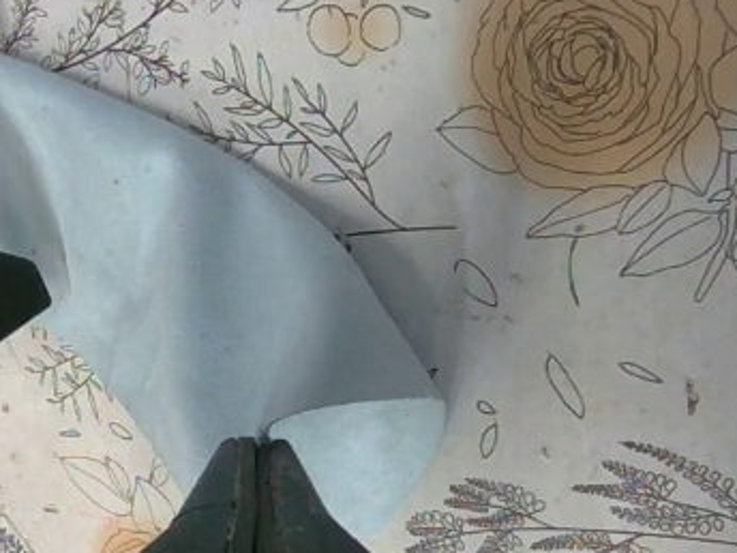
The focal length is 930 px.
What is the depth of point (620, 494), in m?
0.170
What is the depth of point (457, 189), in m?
0.169
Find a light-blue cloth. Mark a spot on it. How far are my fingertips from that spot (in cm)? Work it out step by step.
Where the fingertips would meet: at (259, 455), depth ≈ 14.9 cm
Light-blue cloth: at (232, 331), depth ≈ 19.1 cm
Forward = object depth - fingertip depth = 19.1 - 14.9 = 4.2 cm
Right of the fingertips ≈ -0.6 cm
Down from the fingertips ≈ -2.0 cm
Distance = √(forward² + right² + down²) = √(4.2² + (-0.6)² + (-2.0)²) = 4.7 cm
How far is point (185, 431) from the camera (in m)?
0.203
